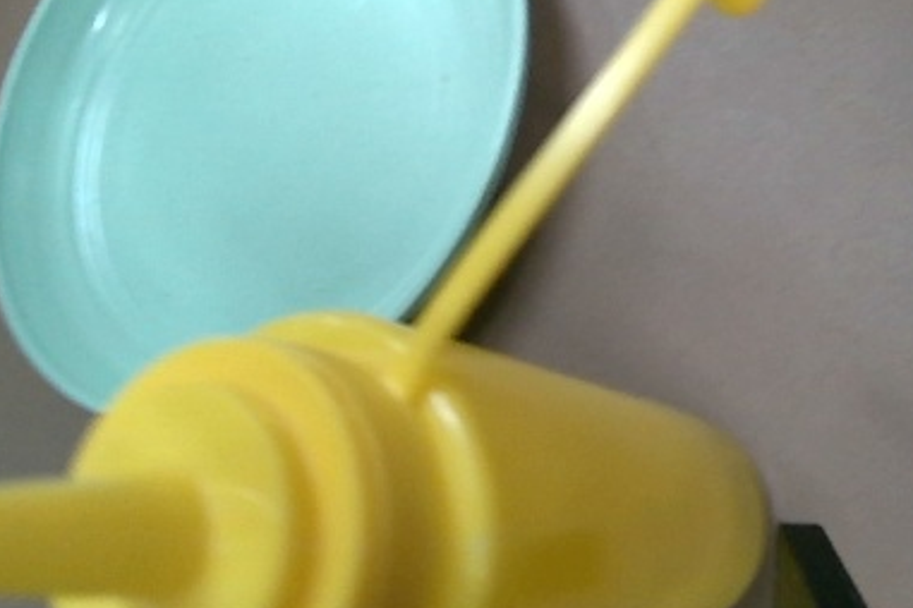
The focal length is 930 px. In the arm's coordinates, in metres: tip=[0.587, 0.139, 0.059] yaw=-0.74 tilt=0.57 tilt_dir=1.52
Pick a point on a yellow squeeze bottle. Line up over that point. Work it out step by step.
Yellow squeeze bottle: pixel (339, 534)
Spot straight below the gripper: (626, 531)
Gap right in the picture ~ 0.025 m, ignoring height (the point only appears left of the landing spot because of the viewpoint)
Gap up in the picture ~ 0.004 m
Picture right, in the arm's axes = (cos(yaw), sin(yaw)) = (cos(-0.74), sin(-0.74)) = (0.738, -0.674)
Picture up, in the arm's axes = (-sin(yaw), cos(yaw)) = (0.674, 0.738)
Move = gap right * picture right + gap up * picture up = 0.025 * (0.738, -0.674) + 0.004 * (0.674, 0.738) = (0.021, -0.014) m
New position = tip + move = (0.587, 0.139) + (0.021, -0.014) = (0.608, 0.125) m
Length of the move = sqrt(0.021**2 + (-0.014)**2) = 0.025 m
Lined up already (within 0.02 m)? 0.025 >= 0.02, so no
